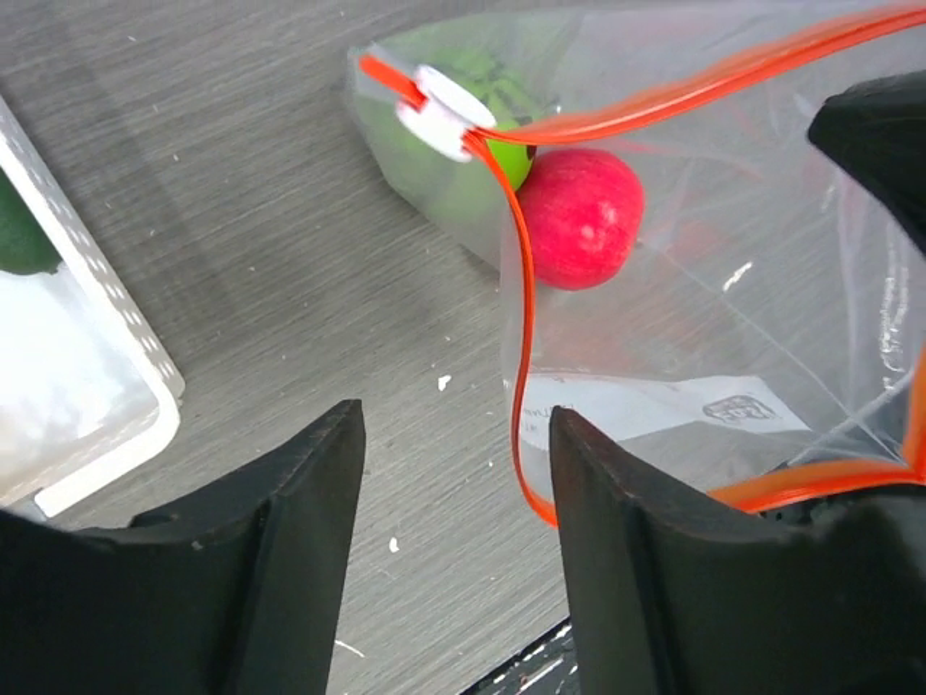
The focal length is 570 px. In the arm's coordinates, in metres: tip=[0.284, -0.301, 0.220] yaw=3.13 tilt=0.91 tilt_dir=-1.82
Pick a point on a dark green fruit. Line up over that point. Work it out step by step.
Dark green fruit: at (26, 252)
Spot straight below the gripper: (358, 373)
Error right in the image ~ -0.157 m
Error up in the image ~ 0.057 m
Image right, in the arm's axes = (cos(yaw), sin(yaw)) = (cos(3.13), sin(3.13)) = (-1.000, 0.012)
Image up, in the arm's axes = (-sin(yaw), cos(yaw)) = (-0.012, -1.000)
Move = error right * image right + error up * image up = -0.157 * (-1.000, 0.012) + 0.057 * (-0.012, -1.000) = (0.156, -0.059) m
New position = tip + move = (0.284, -0.301) + (0.156, -0.059) = (0.440, -0.360) m
Length of the move = sqrt(0.156**2 + (-0.059)**2) = 0.167 m
Already lined up (within 0.02 m)? 0.167 >= 0.02, so no
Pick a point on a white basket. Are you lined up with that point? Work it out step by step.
White basket: at (68, 477)
Spot straight below the gripper: (358, 373)
Error right in the image ~ -0.129 m
Error up in the image ~ -0.039 m
Image right, in the arm's axes = (cos(yaw), sin(yaw)) = (cos(3.13), sin(3.13)) = (-1.000, 0.012)
Image up, in the arm's axes = (-sin(yaw), cos(yaw)) = (-0.012, -1.000)
Move = error right * image right + error up * image up = -0.129 * (-1.000, 0.012) + (-0.039) * (-0.012, -1.000) = (0.129, 0.037) m
New position = tip + move = (0.284, -0.301) + (0.129, 0.037) = (0.413, -0.264) m
Length of the move = sqrt(0.129**2 + 0.037**2) = 0.134 m
Lined up (within 0.02 m)? 0.134 >= 0.02, so no
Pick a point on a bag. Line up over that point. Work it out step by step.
Bag: at (738, 333)
Spot straight below the gripper: (358, 373)
Error right in the image ~ 0.278 m
Error up in the image ~ 0.029 m
Image right, in the arm's axes = (cos(yaw), sin(yaw)) = (cos(3.13), sin(3.13)) = (-1.000, 0.012)
Image up, in the arm's axes = (-sin(yaw), cos(yaw)) = (-0.012, -1.000)
Move = error right * image right + error up * image up = 0.278 * (-1.000, 0.012) + 0.029 * (-0.012, -1.000) = (-0.278, -0.026) m
New position = tip + move = (0.284, -0.301) + (-0.278, -0.026) = (0.006, -0.327) m
Length of the move = sqrt((-0.278)**2 + (-0.026)**2) = 0.279 m
Already lined up (within 0.02 m)? 0.279 >= 0.02, so no
